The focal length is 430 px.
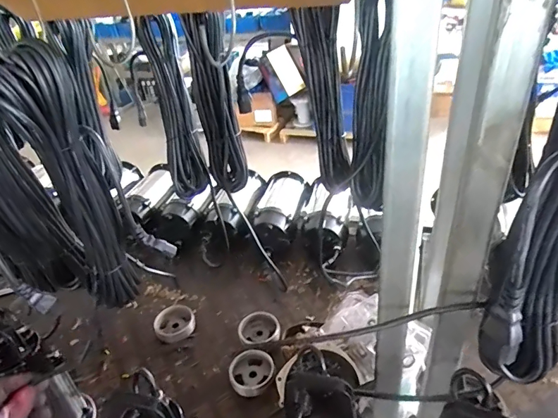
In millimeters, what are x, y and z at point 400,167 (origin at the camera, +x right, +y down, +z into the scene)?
(112, -39, 392)

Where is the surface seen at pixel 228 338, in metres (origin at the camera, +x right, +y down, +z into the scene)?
(-0.110, 0.284, 0.930)

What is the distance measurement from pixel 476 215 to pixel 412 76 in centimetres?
16.3

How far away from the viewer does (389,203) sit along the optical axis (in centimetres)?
41.7

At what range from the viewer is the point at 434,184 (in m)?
0.70

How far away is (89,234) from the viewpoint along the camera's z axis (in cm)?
50.3

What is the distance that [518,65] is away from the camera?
340mm

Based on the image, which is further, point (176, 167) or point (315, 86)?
point (176, 167)

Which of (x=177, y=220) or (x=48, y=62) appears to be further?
(x=177, y=220)

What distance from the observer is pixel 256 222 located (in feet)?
3.61

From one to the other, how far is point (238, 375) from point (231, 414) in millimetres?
74

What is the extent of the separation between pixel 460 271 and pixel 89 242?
1.395 feet

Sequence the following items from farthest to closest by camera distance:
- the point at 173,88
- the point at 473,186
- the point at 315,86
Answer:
1. the point at 173,88
2. the point at 315,86
3. the point at 473,186

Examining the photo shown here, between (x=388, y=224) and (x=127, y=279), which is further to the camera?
(x=127, y=279)

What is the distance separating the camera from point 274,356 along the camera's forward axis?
86.8 centimetres

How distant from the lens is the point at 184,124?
0.80 meters

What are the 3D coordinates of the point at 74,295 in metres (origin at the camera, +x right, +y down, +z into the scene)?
(-0.478, 0.203, 0.995)

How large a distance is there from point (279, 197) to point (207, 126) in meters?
0.47

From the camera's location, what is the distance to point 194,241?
118.2 centimetres

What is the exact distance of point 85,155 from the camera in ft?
1.50

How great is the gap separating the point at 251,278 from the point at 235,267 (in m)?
0.06

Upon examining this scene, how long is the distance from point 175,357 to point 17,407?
1.399 feet

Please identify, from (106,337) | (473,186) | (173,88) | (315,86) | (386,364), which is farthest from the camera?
(106,337)
